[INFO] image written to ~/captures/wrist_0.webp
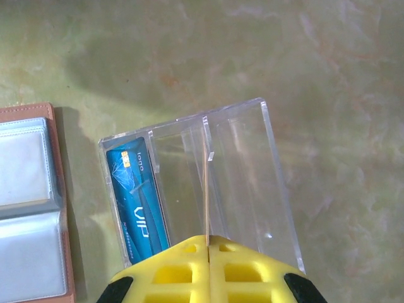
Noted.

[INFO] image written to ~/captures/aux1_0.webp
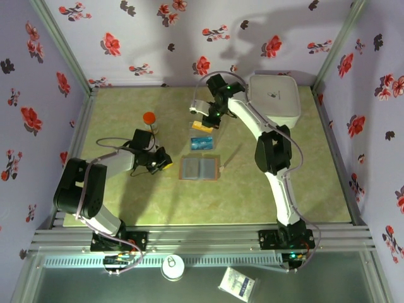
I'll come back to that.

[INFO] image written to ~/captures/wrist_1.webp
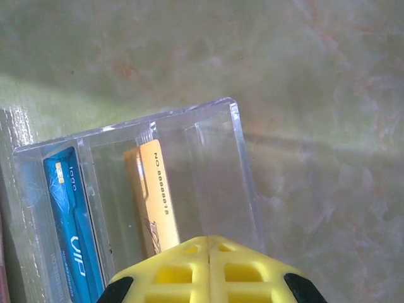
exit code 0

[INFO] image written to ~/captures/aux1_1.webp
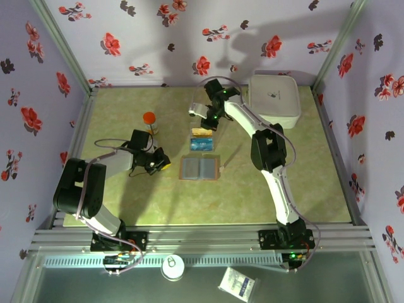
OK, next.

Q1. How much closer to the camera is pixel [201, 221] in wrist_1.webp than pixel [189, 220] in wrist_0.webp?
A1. 36 mm

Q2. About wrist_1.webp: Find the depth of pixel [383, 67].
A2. 162 mm

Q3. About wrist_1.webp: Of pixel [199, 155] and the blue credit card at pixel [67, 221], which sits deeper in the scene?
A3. Pixel [199, 155]

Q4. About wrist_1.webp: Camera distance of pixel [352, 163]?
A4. 160 mm

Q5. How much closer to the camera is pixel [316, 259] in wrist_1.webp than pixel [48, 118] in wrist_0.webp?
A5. 30 mm

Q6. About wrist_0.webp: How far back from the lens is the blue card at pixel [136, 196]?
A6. 159 mm

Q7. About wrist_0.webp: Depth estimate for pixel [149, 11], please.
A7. 200 mm

